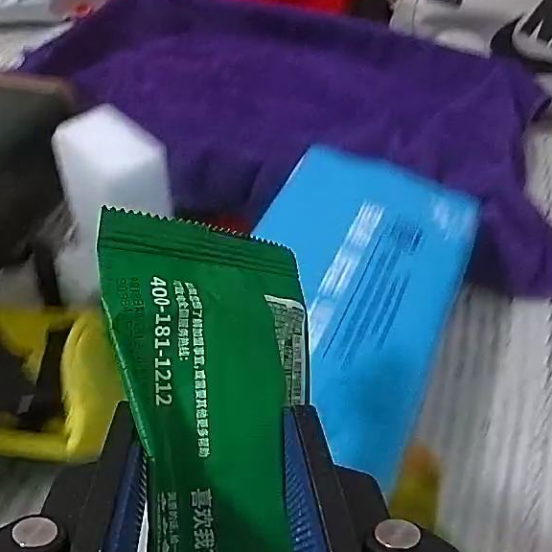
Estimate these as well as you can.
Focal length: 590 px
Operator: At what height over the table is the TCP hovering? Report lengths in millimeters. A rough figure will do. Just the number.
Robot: 100
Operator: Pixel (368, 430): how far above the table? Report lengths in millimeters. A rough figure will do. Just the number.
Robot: 56
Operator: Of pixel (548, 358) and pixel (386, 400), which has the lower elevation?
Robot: pixel (548, 358)
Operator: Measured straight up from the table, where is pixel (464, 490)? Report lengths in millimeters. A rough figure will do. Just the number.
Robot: 0
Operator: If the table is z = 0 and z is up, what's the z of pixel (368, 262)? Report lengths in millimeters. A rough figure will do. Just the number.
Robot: 59
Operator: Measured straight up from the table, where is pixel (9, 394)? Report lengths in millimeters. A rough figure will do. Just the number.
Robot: 47
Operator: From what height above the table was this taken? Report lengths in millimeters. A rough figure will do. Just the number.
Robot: 220
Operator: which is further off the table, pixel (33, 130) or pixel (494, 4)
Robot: pixel (494, 4)
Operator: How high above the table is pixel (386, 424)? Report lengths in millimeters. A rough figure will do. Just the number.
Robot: 56
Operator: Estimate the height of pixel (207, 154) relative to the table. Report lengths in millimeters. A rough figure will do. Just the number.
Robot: 34
